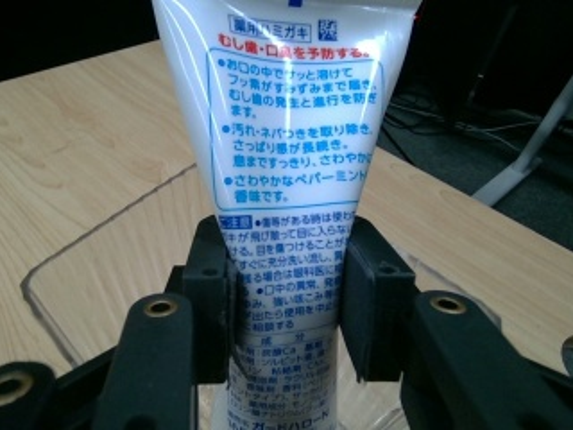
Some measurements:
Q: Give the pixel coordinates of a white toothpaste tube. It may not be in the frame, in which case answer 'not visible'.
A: (x=292, y=153)
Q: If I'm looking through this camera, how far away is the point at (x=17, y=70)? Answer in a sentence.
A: The camera is separated from the point at (x=17, y=70) by 514 mm.
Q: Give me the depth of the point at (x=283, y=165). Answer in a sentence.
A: The point at (x=283, y=165) lies at roughly 79 mm from the camera.
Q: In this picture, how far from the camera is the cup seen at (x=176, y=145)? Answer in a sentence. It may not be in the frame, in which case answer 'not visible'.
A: not visible
